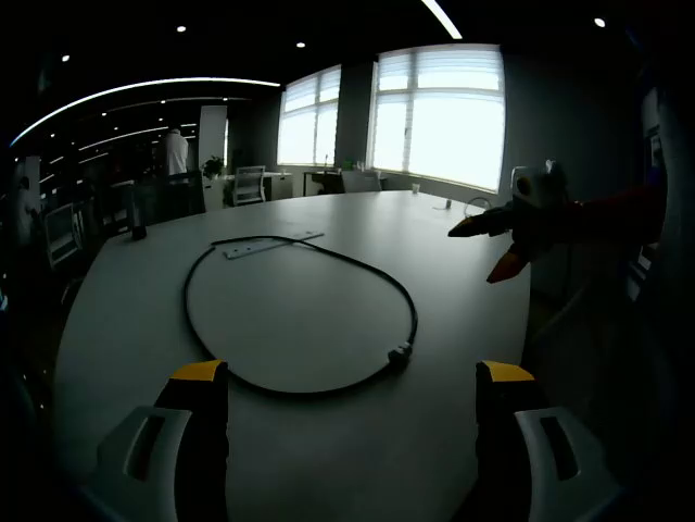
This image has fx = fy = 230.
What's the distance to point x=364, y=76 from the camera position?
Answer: 2.65 meters
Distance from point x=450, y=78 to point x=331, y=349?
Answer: 3.04 meters
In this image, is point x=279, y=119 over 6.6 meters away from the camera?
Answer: no
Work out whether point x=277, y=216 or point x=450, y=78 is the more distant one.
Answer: point x=450, y=78
